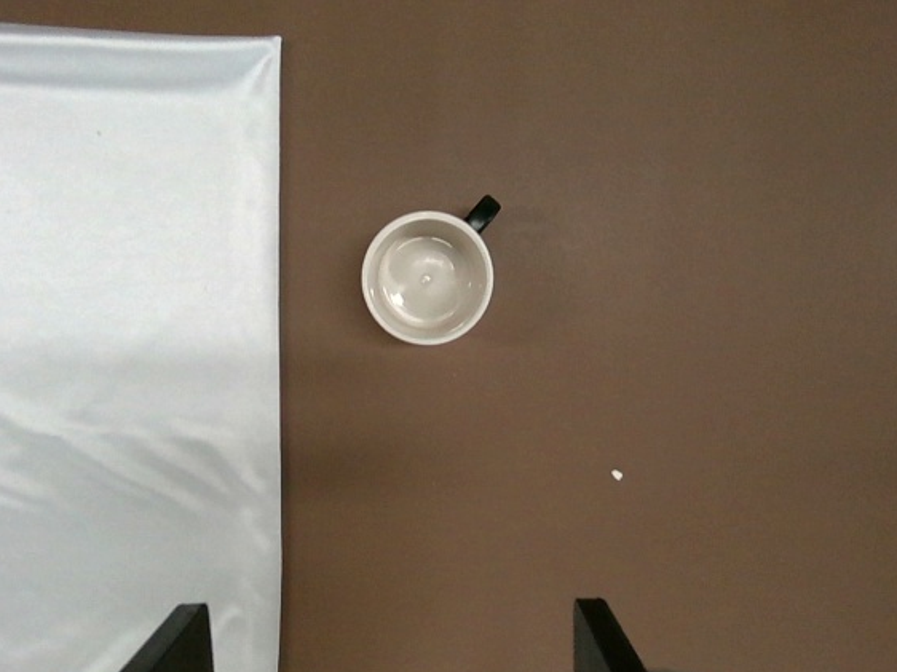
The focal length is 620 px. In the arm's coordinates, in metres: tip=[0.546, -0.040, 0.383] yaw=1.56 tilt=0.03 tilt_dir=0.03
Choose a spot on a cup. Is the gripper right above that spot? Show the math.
Cup: at (428, 275)
Going straight down, the gripper lands at: (417, 388)
Offset right in the picture ≈ 0.011 m
Offset up in the picture ≈ 0.097 m
Picture right, in the arm's axes = (cos(yaw), sin(yaw)) = (cos(1.56), sin(1.56)) = (0.011, 1.000)
Picture up, in the arm's axes = (-sin(yaw), cos(yaw)) = (-1.000, 0.011)
Move = offset right × picture right + offset up × picture up = 0.011 × (0.011, 1.000) + 0.097 × (-1.000, 0.011) = (-0.097, 0.012) m
New position = tip + move = (0.546, -0.040) + (-0.097, 0.012) = (0.449, -0.028) m
Distance to move = √((-0.097)² + 0.012²) = 0.098 m
Lined up (within 0.02 m)? 0.098 ≥ 0.02, so no
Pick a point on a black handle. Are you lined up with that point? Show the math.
Black handle: at (482, 214)
Going straight down, the gripper lands at: (417, 388)
Offset right in the picture ≈ 0.052 m
Offset up in the picture ≈ 0.140 m
Picture right, in the arm's axes = (cos(yaw), sin(yaw)) = (cos(1.56), sin(1.56)) = (0.011, 1.000)
Picture up, in the arm's axes = (-sin(yaw), cos(yaw)) = (-1.000, 0.011)
Move = offset right × picture right + offset up × picture up = 0.052 × (0.011, 1.000) + 0.140 × (-1.000, 0.011) = (-0.139, 0.054) m
New position = tip + move = (0.546, -0.040) + (-0.139, 0.054) = (0.407, 0.014) m
Distance to move = √((-0.139)² + 0.054²) = 0.149 m
Lined up (within 0.02 m)? 0.149 ≥ 0.02, so no
